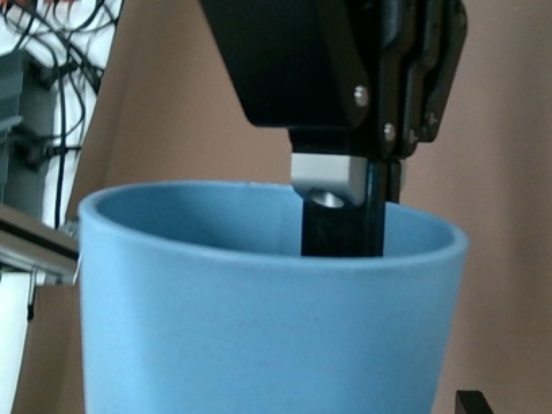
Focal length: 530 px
Query: am i right that pixel 118,167 is further from camera than the cup at 265,360
Answer yes or no.
Result: Yes
Query: Pick the nearer of pixel 131,190 and pixel 287,160.
Result: Pixel 131,190, it seems.
Query: From where the camera stands, is pixel 402,334 or pixel 315,244 closer?
Result: Pixel 402,334, it seems.
Query: If I'm looking through this camera, how far away is pixel 374,158? No need to be exact.
Result: That's 6in.
Query: What depth does the camera see pixel 474,104 at? No need to be exact.
Result: Depth: 21in.
Query: How far is pixel 374,158 from the cup at 265,360? No need to be exact.
Result: About 3in apart.
